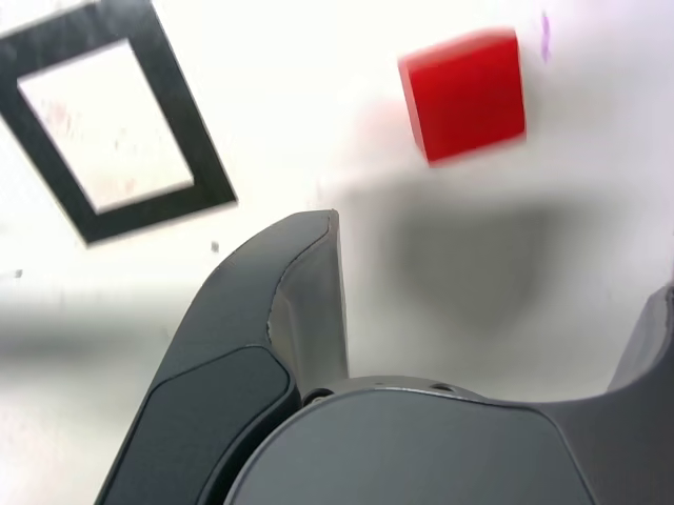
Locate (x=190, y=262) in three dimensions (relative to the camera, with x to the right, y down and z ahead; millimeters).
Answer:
(-85, 6, 244)

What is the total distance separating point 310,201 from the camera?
0.223m

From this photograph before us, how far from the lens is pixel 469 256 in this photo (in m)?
0.237

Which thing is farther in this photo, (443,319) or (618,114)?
(443,319)

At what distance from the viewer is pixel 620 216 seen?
22.3 centimetres

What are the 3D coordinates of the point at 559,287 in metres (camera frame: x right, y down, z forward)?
(0.136, 0.021, 0.246)

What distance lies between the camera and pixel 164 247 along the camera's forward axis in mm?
240

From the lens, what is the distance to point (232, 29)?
184 mm

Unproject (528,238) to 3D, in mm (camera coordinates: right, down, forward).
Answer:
(110, -8, 231)

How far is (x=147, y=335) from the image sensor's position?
27.2 cm

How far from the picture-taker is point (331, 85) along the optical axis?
195 millimetres

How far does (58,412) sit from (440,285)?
30.1 centimetres

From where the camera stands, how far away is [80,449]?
1.094ft

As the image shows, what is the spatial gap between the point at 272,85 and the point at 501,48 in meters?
0.102

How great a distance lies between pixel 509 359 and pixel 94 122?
283mm

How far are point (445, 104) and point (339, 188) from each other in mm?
75

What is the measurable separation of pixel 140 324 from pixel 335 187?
6.26 inches

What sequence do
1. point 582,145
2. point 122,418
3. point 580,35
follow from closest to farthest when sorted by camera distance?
point 580,35 → point 582,145 → point 122,418

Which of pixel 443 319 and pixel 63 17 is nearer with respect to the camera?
pixel 63 17

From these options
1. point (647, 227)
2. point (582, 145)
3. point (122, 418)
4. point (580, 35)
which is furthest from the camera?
point (122, 418)

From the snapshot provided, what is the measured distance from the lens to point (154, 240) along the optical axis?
23.7cm

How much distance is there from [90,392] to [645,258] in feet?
1.244
